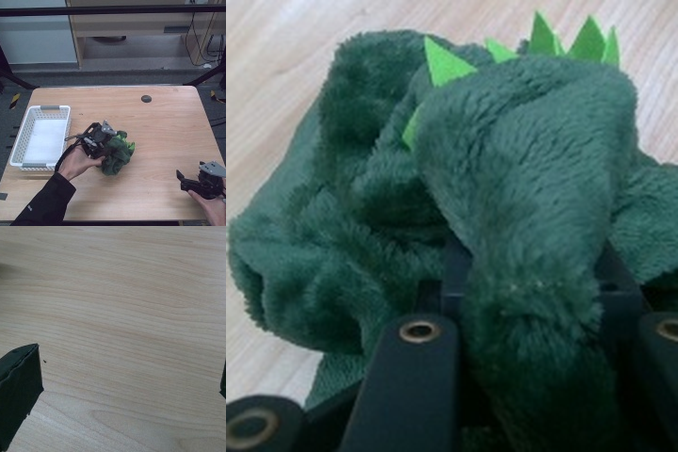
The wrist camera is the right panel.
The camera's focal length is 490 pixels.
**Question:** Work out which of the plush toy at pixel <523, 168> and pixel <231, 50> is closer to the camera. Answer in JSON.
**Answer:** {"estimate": "plush toy at pixel <523, 168>"}

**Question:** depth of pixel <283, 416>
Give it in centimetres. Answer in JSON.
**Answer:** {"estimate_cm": 6.2}

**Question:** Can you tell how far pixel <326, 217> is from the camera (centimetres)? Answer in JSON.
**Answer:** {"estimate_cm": 12.6}

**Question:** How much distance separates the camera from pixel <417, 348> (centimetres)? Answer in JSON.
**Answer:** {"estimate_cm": 7.2}

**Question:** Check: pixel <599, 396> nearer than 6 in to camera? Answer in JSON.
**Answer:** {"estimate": true}

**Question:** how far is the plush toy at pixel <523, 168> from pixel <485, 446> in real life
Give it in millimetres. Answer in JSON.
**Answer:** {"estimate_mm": 47}

